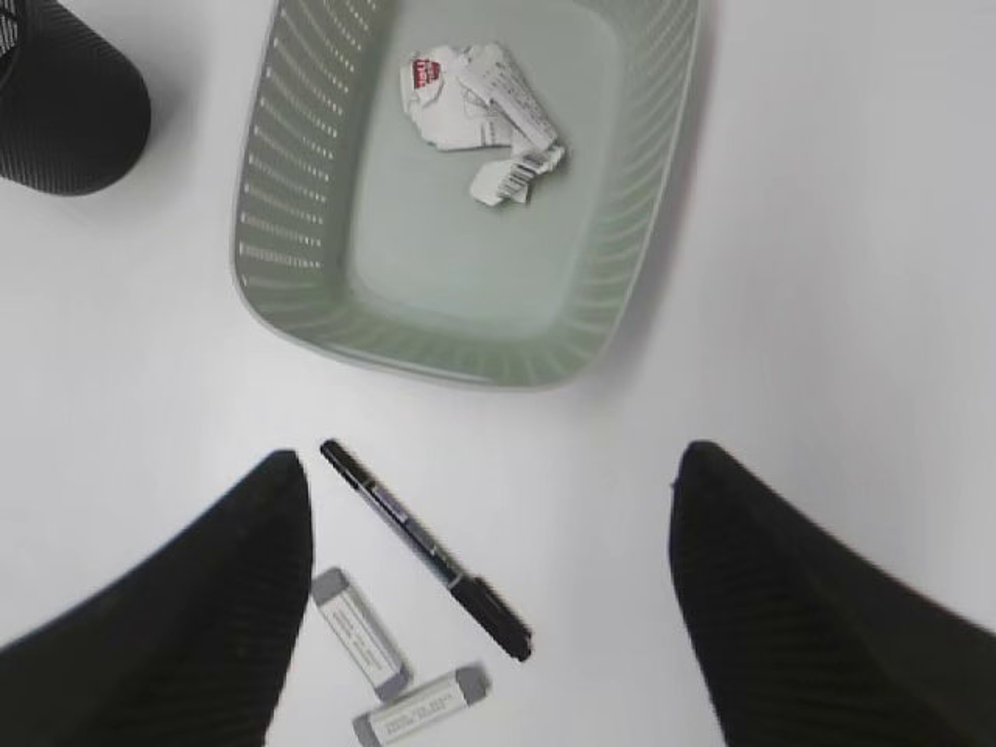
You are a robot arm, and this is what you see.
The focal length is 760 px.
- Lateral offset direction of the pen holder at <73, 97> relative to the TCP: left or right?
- The pen holder at <73, 97>? left.
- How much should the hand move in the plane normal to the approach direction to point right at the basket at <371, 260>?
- You'd move 5.4 centimeters to the left and 4.1 centimeters down.
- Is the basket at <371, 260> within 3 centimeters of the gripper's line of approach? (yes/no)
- no
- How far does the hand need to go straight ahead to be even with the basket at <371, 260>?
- 25.1 centimeters along the approach axis.
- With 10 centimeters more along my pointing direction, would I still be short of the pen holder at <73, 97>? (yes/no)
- yes
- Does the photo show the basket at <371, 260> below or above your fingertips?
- The basket at <371, 260> appears above the fingertips in the photo.
